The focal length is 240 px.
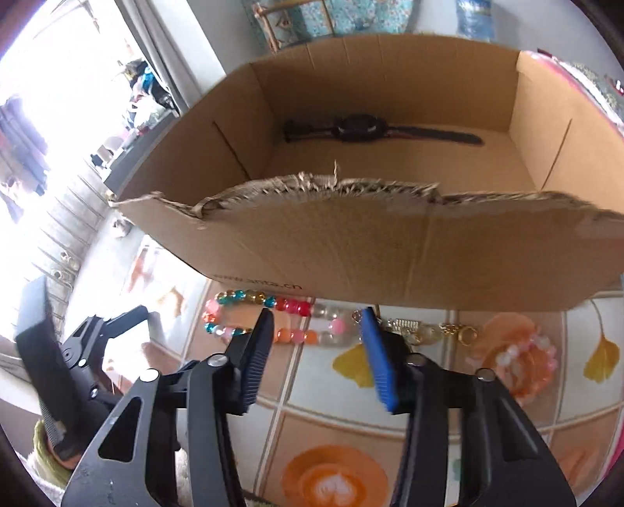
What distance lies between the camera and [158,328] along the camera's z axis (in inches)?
7.04

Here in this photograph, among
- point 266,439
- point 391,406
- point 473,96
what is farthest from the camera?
point 473,96

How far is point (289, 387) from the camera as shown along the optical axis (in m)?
0.13

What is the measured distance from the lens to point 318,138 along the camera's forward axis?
0.24 metres

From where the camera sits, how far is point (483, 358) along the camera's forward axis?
109 mm

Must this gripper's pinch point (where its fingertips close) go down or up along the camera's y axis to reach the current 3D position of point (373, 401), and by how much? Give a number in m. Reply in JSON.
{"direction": "down", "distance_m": 0.044}

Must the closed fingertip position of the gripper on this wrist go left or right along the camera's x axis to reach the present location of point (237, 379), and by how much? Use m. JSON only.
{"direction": "left", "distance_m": 0.029}

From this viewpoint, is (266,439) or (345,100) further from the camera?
(345,100)

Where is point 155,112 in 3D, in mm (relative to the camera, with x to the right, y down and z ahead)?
(-783, -702, 822)

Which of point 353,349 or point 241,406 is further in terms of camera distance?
point 353,349

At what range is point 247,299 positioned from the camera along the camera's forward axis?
0.546 feet

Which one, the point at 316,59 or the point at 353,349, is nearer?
the point at 353,349

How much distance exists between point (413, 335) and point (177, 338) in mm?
176

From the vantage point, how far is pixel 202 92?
105.3 cm

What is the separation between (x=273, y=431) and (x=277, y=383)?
1.26 inches

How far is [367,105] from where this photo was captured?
0.698 feet

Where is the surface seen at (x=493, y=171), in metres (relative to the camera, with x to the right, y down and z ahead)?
(0.155, -0.077, 0.163)

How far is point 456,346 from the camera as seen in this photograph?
0.390 feet

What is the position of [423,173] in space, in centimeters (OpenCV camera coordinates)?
(8.9, -7.1, 18.2)

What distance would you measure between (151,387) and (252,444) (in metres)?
0.09

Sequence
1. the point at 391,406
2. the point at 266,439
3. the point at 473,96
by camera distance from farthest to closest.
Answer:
the point at 473,96 > the point at 266,439 > the point at 391,406

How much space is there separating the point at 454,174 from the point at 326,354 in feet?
0.56

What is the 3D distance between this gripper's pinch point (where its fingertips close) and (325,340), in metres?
0.02

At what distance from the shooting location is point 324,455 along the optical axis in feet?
0.35

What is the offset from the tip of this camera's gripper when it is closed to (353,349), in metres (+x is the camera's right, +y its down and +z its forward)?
(0.020, 0.017, 0.006)

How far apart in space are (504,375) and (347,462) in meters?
0.10

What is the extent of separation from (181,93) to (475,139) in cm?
143.6
